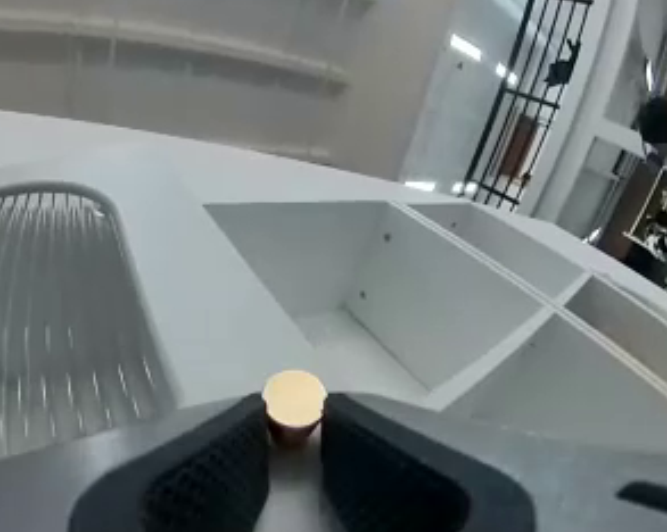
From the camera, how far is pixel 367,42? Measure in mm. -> 4860 mm
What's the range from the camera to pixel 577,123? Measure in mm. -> 3202 mm
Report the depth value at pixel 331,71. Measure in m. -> 4.975 m
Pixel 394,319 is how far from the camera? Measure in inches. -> 24.3 in
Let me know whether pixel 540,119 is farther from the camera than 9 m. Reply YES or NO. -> NO
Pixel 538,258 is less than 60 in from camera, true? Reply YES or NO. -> YES
